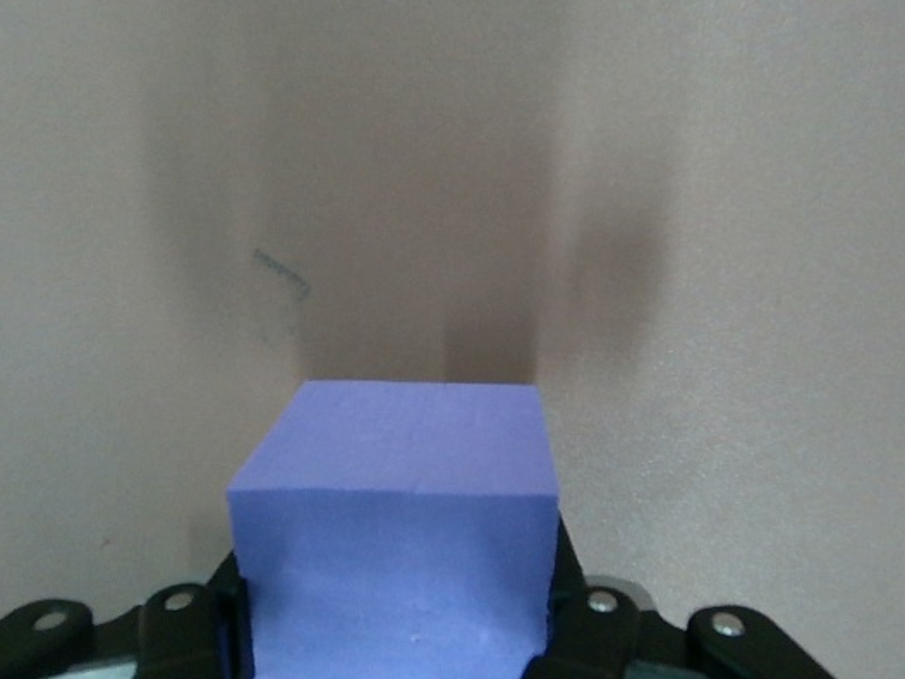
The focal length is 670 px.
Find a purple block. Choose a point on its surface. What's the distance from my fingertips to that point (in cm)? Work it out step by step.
Where the fingertips would meet: pixel (410, 563), depth: about 16.4 cm
Purple block: pixel (395, 502), depth: about 11.4 cm
Ahead = object depth - fingertip depth = 11.4 - 16.4 = -5.0 cm
Right of the fingertips: about 0.1 cm
Down from the fingertips: about -3.0 cm
Straight-line distance = sqrt(ahead^2 + right^2 + down^2) = sqrt((-5.0)^2 + 0.1^2 + (-3.0)^2) = 5.8 cm
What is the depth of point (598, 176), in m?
0.175
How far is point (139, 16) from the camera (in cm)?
18.6
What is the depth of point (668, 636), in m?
0.113
